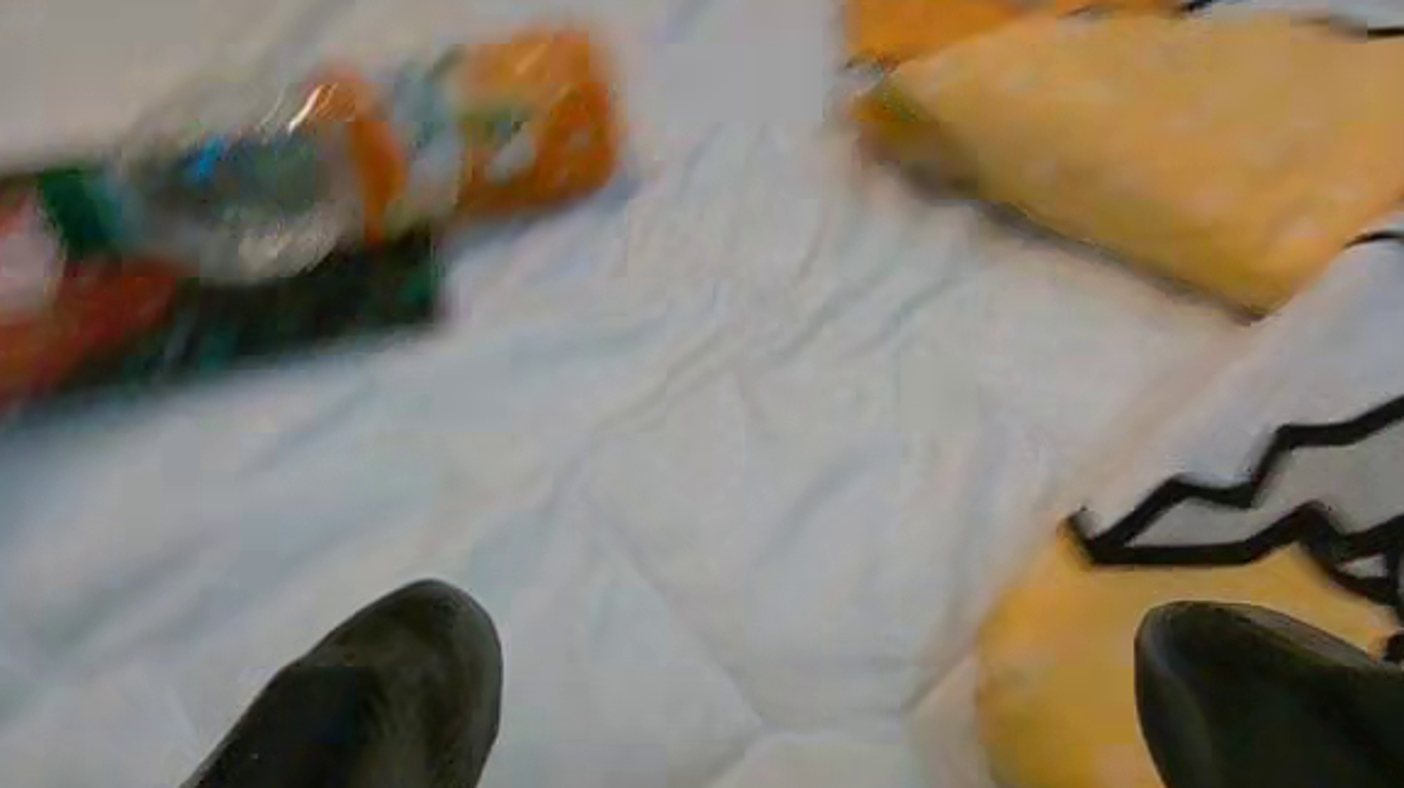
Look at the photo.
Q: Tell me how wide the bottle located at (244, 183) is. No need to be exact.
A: Around 6 centimetres
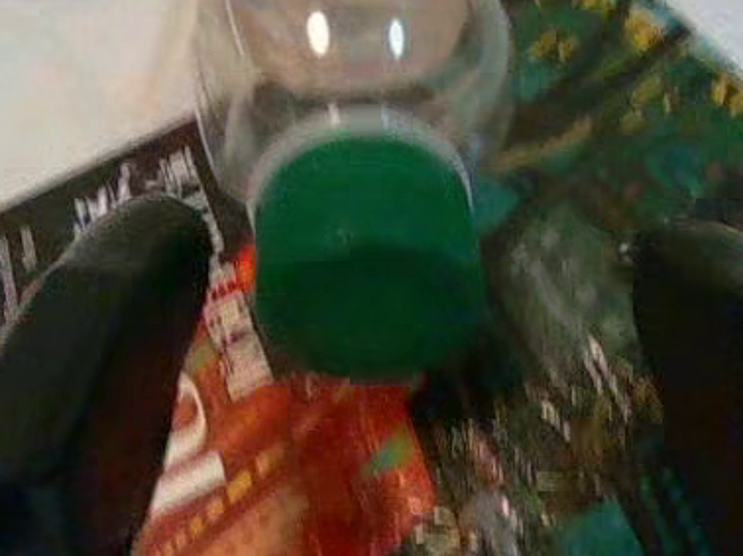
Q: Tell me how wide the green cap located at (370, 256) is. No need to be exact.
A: Around 3 centimetres
